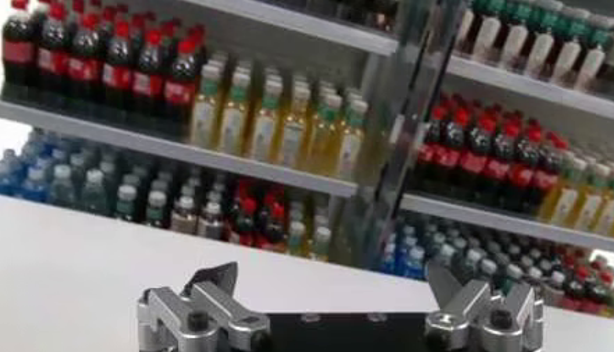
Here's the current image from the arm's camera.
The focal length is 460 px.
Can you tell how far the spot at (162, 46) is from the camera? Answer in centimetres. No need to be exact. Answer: 104 centimetres.
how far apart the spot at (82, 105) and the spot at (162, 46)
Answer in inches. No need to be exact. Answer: Approximately 9 inches.
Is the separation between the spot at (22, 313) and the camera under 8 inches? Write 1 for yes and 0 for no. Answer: 0
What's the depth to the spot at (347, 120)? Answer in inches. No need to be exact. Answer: It's about 45 inches away.
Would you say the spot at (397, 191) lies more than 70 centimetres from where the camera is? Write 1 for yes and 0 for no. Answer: 1
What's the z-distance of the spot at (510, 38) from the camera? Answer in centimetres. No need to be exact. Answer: Roughly 111 centimetres.
